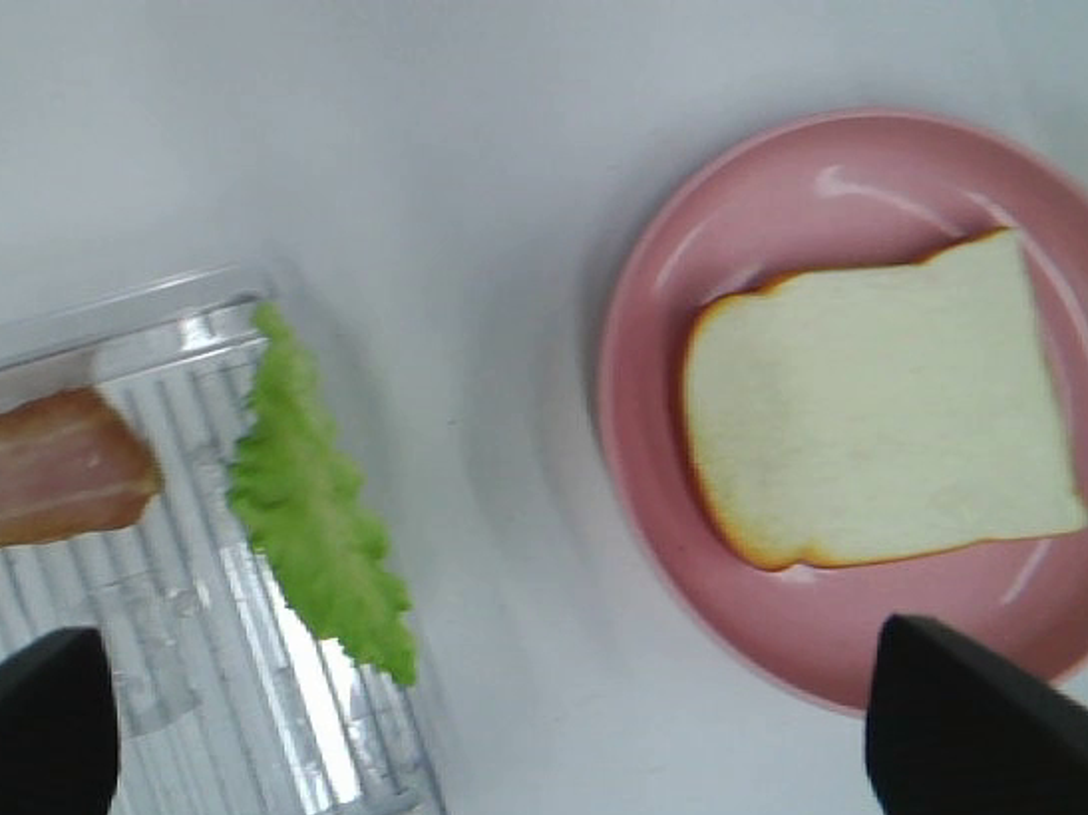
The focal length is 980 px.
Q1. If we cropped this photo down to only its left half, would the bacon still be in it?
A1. yes

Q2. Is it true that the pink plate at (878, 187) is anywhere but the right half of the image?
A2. no

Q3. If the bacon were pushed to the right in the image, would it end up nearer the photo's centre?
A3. yes

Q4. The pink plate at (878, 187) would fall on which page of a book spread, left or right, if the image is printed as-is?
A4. right

